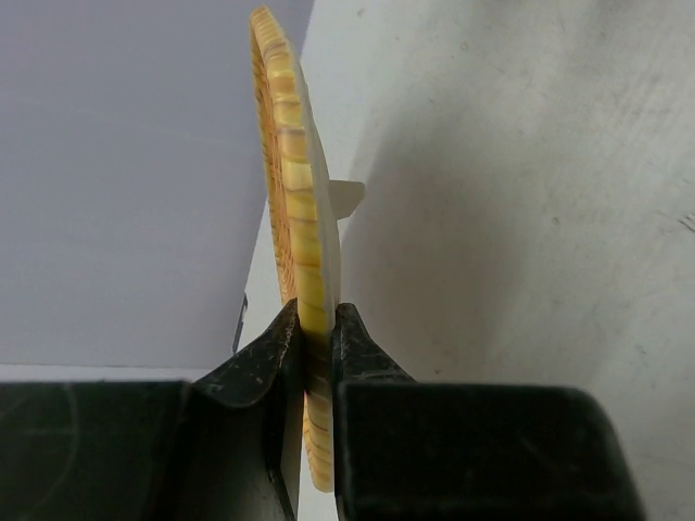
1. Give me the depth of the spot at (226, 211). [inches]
24.8 inches
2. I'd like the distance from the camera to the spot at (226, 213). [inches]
24.9 inches
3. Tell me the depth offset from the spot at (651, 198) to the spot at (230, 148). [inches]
18.2 inches
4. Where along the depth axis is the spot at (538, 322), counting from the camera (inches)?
6.5 inches
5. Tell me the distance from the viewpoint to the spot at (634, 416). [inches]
5.1 inches
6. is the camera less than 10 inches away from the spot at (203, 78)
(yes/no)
No
